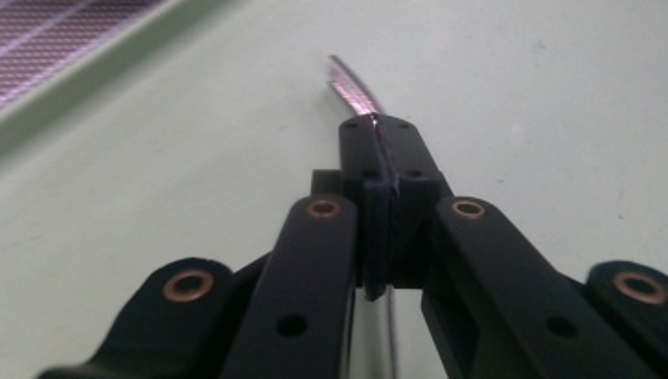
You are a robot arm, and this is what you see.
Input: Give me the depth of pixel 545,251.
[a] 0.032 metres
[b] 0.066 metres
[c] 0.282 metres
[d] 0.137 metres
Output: d
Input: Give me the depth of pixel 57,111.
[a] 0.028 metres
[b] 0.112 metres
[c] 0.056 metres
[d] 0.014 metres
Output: b
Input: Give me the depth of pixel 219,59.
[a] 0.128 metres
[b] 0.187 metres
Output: a
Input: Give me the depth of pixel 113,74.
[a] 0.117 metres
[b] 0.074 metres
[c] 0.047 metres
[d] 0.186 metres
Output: a
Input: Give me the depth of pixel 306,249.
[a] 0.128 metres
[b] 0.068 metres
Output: b
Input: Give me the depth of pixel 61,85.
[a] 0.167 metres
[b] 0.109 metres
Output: b
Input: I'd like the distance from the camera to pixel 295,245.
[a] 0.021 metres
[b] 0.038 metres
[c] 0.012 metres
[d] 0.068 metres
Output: d
